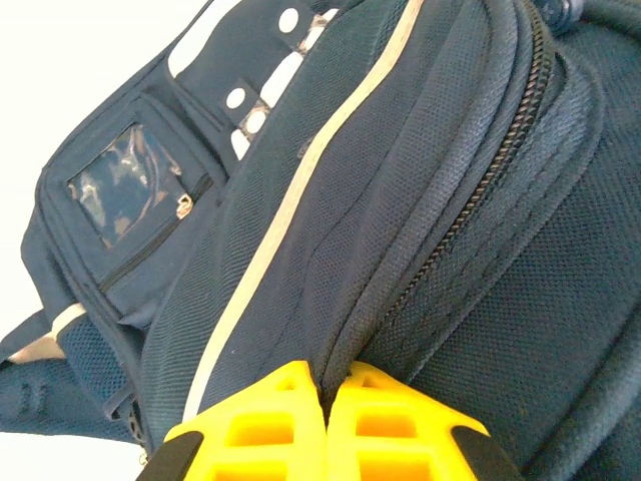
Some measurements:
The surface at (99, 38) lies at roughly 0.385 meters from the camera.
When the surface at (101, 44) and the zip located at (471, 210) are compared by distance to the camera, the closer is the zip located at (471, 210).
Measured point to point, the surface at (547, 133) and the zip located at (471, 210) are 0.021 meters apart.
